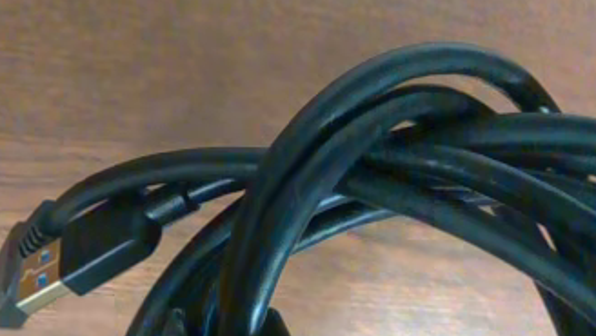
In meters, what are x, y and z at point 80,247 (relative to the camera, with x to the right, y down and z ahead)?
(-0.046, 0.017, 0.121)

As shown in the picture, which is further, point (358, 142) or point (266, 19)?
point (266, 19)

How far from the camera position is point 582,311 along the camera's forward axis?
0.103m

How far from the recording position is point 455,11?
0.964 feet

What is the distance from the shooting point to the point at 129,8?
231 millimetres

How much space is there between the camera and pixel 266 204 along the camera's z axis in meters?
0.090

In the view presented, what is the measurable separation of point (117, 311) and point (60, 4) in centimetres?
12.2

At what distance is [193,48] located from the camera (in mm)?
241

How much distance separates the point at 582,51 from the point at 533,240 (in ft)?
0.851

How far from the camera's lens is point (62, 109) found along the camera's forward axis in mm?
219

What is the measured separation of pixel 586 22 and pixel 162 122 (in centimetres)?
23.4

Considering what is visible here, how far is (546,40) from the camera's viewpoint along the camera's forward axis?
314 mm

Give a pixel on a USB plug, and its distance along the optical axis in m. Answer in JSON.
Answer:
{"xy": [59, 264], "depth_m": 0.122}

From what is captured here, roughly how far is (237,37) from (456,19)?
0.114 m

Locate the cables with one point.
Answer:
[504, 197]

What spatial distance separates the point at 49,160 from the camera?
0.711 ft

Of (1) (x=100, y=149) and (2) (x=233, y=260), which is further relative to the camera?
(1) (x=100, y=149)

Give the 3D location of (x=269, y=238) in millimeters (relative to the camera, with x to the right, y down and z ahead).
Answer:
(-4, 10, 88)
